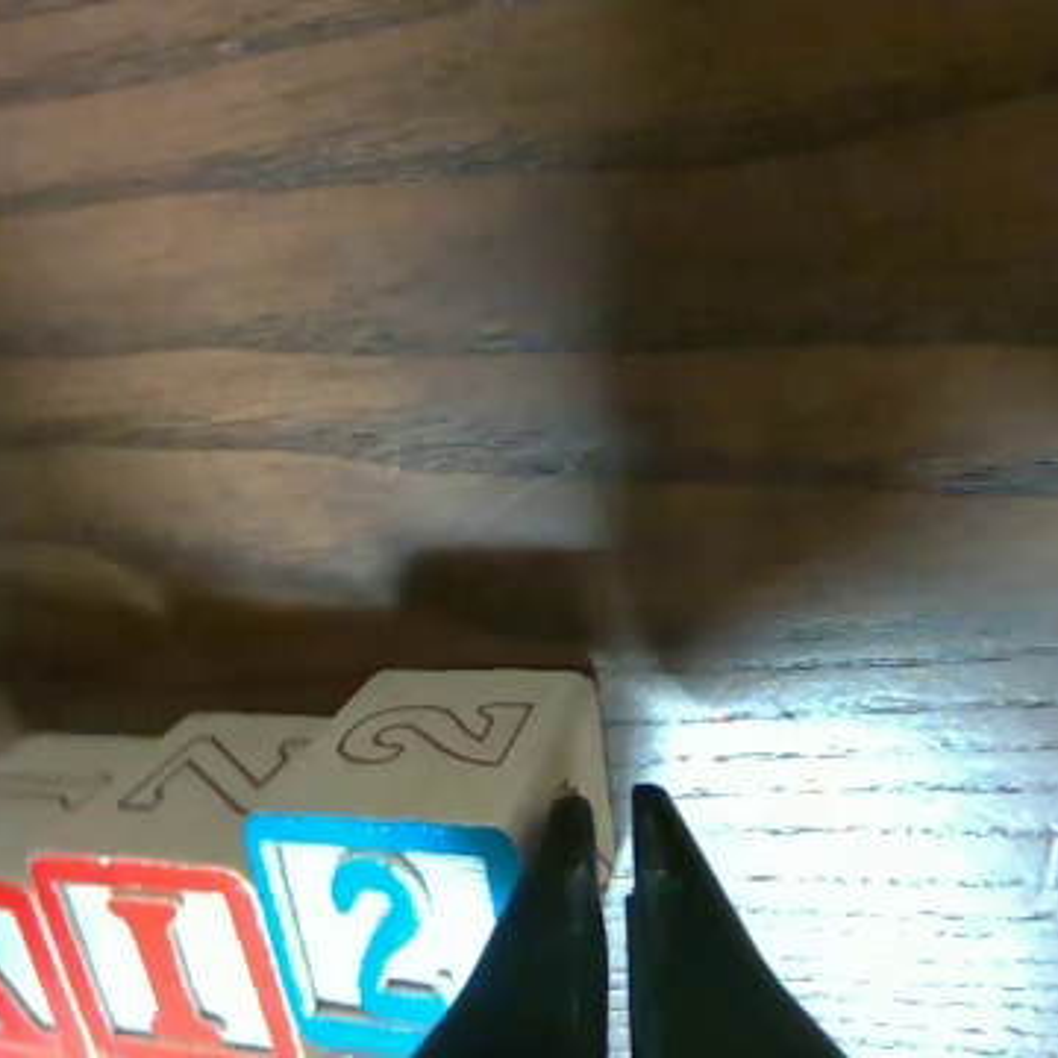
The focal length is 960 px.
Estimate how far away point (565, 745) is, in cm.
10.4
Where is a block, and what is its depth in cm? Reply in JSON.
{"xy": [395, 824], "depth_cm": 9.0}
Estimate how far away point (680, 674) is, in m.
0.110
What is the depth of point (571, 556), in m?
0.108
